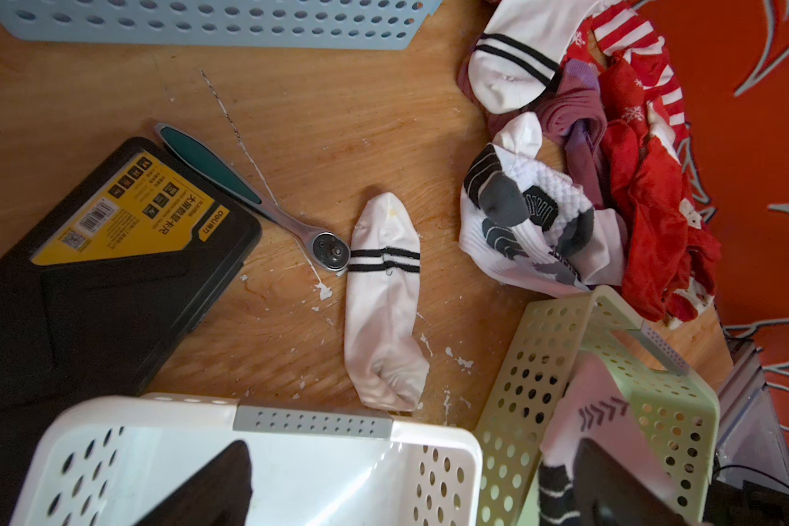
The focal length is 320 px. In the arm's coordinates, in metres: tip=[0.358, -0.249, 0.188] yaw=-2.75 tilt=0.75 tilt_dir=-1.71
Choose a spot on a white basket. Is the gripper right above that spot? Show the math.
White basket: at (323, 498)
Going straight down, the gripper lands at: (318, 378)
Offset right in the picture: about 0.006 m
Offset up in the picture: about -0.080 m
Picture right, in the arm's axes = (cos(yaw), sin(yaw)) = (cos(-2.75), sin(-2.75)) = (-0.924, -0.382)
Picture up, in the arm's axes = (-sin(yaw), cos(yaw)) = (0.382, -0.924)
Move = offset right * picture right + offset up * picture up = 0.006 * (-0.924, -0.382) + (-0.080) * (0.382, -0.924) = (-0.036, 0.072) m
Target = tip + move = (0.358, -0.249) + (-0.036, 0.072) = (0.322, -0.177) m
Distance to move = sqrt((-0.036)^2 + 0.072^2) = 0.080 m
Lined up (within 0.02 m)? 0.080 >= 0.02, so no
